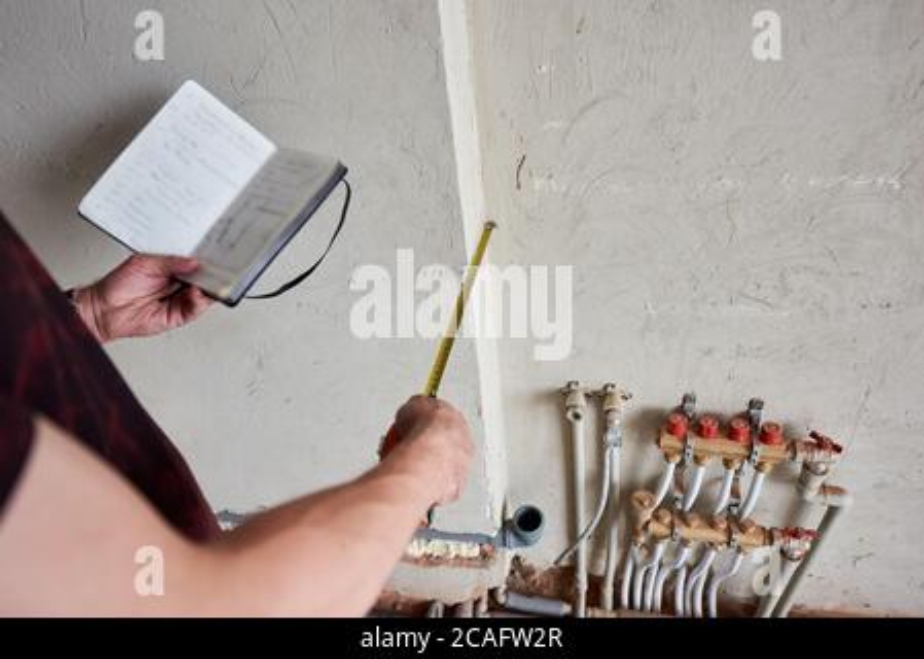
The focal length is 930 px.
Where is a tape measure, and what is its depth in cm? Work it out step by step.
Pixel: (449, 332)
Opposite edges: (383, 456), (496, 225)
Apparent size = √((496 − 383)² + (456 − 225)²) = 257 px
True size ≈ 32.7 cm
Distance = focal length × true size ÷ apparent size = 930 × 32.7 ÷ 257 = 118.3 cm
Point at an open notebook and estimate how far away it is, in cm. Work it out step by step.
Pixel: (210, 192)
Opposite edges: (97, 182), (322, 202)
Apparent size = √((322 − 97)² + (202 − 182)²) = 226 px
True size ≈ 26.3 cm
Distance = focal length × true size ÷ apparent size = 930 × 26.3 ÷ 226 = 108.2 cm
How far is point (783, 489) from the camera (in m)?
1.52
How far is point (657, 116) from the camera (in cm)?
114.1
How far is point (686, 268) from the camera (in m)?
1.28
